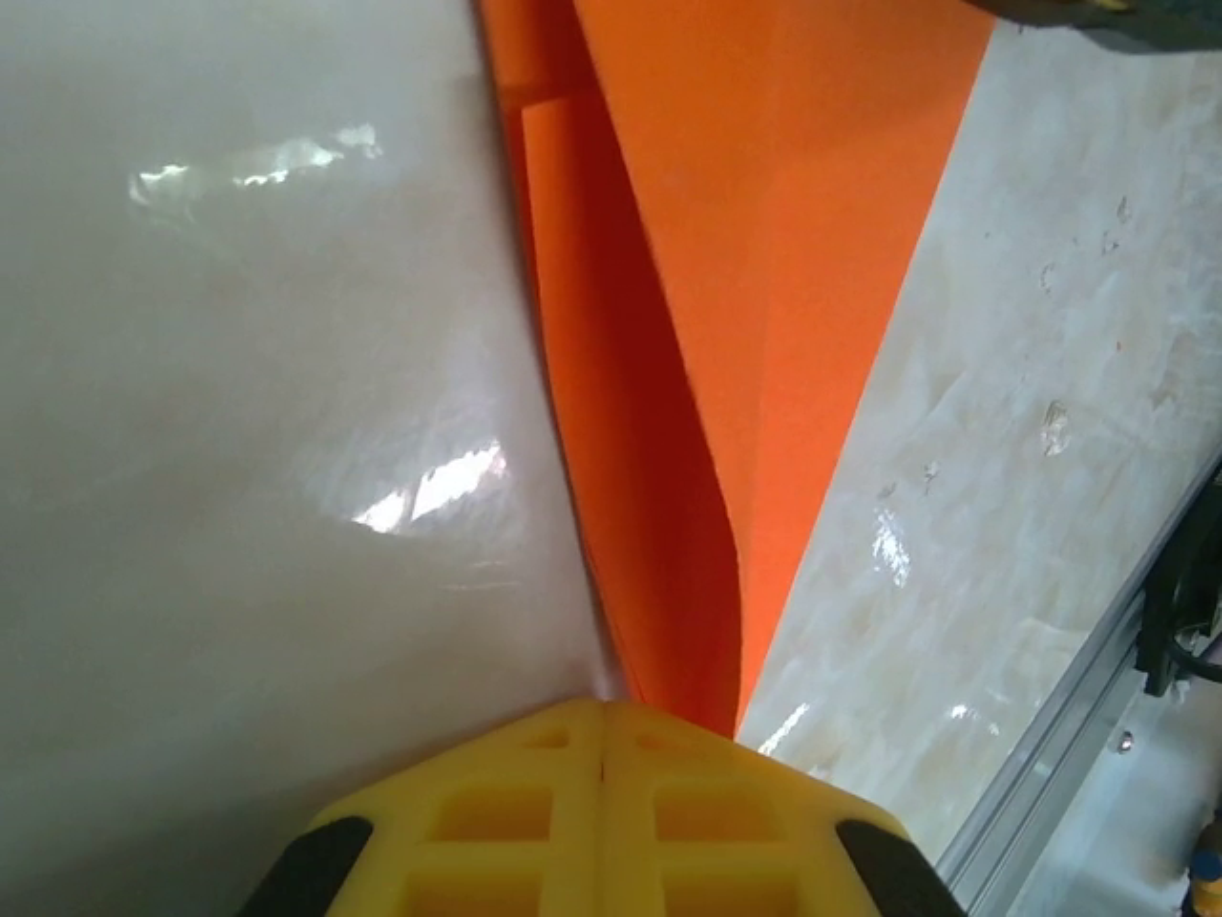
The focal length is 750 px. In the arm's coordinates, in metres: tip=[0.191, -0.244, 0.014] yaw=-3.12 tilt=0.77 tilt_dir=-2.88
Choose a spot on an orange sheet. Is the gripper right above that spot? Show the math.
Orange sheet: at (728, 161)
Spot straight below the gripper: (593, 731)
Gap right in the picture ≈ 0.015 m
Gap up in the picture ≈ 0.068 m
Picture right, in the arm's axes = (cos(yaw), sin(yaw)) = (cos(-3.12), sin(-3.12)) = (-1.000, -0.022)
Picture up, in the arm's axes = (-sin(yaw), cos(yaw)) = (0.022, -1.000)
Move = gap right * picture right + gap up * picture up = 0.015 * (-1.000, -0.022) + 0.068 * (0.022, -1.000) = (-0.014, -0.068) m
Goal = tip + move = (0.191, -0.244) + (-0.014, -0.068) = (0.177, -0.312) m
Length of the move = sqrt((-0.014)^2 + (-0.068)^2) = 0.069 m
Lined up (within 0.02 m)? 0.069 >= 0.02, so no
